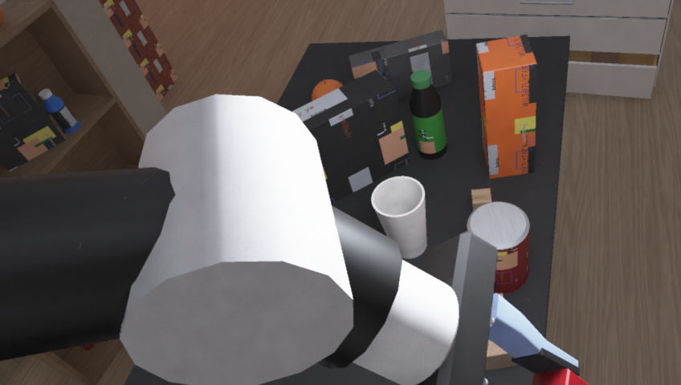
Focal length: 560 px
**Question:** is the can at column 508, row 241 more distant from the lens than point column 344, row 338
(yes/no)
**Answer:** Yes

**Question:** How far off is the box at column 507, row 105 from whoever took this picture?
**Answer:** 76.4 centimetres

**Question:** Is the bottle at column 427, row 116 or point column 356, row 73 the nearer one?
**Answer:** The bottle at column 427, row 116

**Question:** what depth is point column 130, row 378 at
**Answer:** 78.8 centimetres

